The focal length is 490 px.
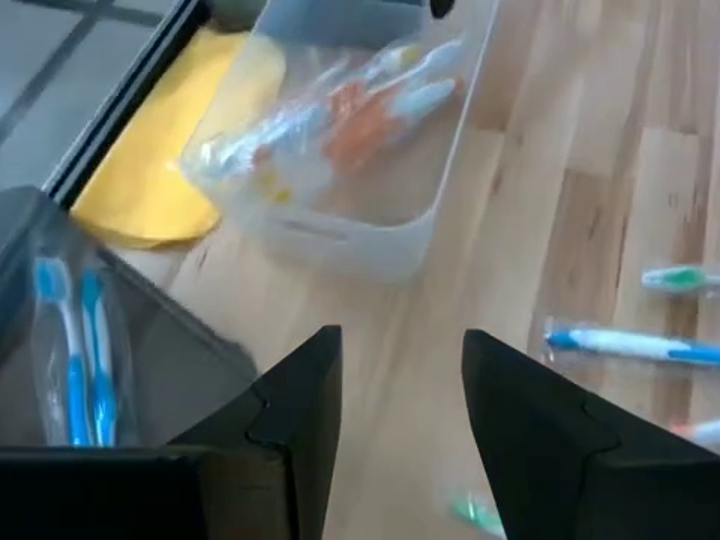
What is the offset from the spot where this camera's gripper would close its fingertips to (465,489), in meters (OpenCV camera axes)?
(0.044, 0.093, 0.138)

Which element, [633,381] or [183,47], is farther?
[183,47]

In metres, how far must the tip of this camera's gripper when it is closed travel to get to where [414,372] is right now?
0.173

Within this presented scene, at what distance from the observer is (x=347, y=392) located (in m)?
0.276

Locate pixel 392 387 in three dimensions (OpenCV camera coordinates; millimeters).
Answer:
(18, 67, 275)

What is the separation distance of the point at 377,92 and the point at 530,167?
114 millimetres

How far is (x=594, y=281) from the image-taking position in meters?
0.288

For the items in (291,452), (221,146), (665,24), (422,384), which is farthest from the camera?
(665,24)

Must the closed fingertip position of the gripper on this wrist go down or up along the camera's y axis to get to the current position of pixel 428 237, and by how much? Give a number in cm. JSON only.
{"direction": "up", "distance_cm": 3.9}

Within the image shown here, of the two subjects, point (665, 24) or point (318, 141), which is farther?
point (665, 24)

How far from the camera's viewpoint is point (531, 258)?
29.9 centimetres

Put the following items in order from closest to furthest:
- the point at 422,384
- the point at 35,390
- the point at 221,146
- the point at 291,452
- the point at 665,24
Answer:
the point at 291,452, the point at 221,146, the point at 422,384, the point at 35,390, the point at 665,24

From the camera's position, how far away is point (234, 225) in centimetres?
33.5

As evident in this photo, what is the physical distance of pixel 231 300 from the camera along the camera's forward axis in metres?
0.310

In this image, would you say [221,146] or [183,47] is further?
[183,47]

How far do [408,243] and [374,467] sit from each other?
121 mm

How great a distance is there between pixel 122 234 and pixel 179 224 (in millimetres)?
39

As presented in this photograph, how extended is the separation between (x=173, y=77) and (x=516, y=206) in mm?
287

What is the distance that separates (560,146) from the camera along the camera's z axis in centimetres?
33.3

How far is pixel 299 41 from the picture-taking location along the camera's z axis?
0.392 m

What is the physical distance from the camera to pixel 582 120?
13.37 inches

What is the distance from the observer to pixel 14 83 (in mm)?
1760

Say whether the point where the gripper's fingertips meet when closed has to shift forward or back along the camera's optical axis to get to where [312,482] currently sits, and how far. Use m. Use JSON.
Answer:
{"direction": "back", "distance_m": 0.035}

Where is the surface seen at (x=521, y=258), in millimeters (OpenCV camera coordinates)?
(100, -7, 300)

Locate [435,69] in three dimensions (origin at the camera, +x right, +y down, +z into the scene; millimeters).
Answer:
(51, -136, 330)

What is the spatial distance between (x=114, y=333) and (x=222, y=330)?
0.066m

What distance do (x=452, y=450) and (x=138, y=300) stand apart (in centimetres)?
21.5
